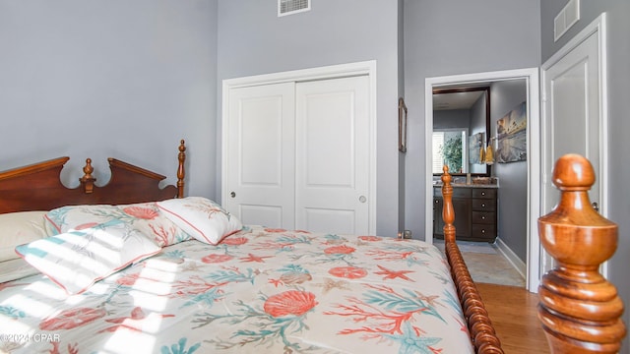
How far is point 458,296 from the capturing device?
1166 mm

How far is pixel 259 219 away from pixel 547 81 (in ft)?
9.83

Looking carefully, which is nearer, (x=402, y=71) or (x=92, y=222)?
(x=92, y=222)

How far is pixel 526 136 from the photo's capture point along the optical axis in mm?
3164

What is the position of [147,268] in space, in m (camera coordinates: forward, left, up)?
(1.21, 0.67, -0.37)

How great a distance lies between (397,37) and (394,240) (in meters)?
1.76

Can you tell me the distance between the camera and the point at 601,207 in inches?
75.0

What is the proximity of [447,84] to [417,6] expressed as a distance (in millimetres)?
905

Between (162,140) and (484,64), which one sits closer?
(162,140)

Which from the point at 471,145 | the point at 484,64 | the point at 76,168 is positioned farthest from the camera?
the point at 471,145

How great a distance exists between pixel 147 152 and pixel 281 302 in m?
1.93

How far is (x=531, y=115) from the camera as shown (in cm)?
292

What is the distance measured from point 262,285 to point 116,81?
187 centimetres

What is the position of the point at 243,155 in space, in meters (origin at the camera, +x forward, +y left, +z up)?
(3.13, 0.74, 0.22)

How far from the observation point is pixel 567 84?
2396mm

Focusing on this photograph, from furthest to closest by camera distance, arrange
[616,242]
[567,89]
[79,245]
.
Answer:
[567,89]
[79,245]
[616,242]

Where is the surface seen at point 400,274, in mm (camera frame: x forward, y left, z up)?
(1160, -327, -376)

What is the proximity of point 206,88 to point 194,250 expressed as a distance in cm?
201

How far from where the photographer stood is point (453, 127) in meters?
5.99

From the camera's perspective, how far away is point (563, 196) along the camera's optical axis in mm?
397

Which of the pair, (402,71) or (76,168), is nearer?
(76,168)

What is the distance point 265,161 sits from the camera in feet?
10.0

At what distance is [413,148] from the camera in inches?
129
